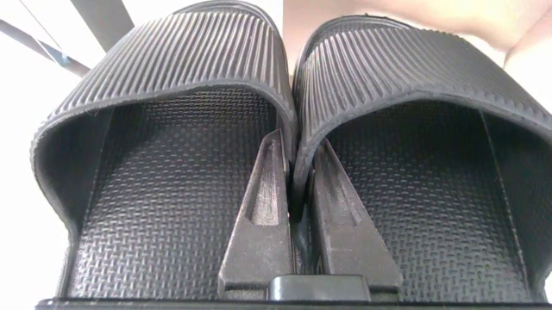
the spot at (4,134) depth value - 88.2 centimetres.
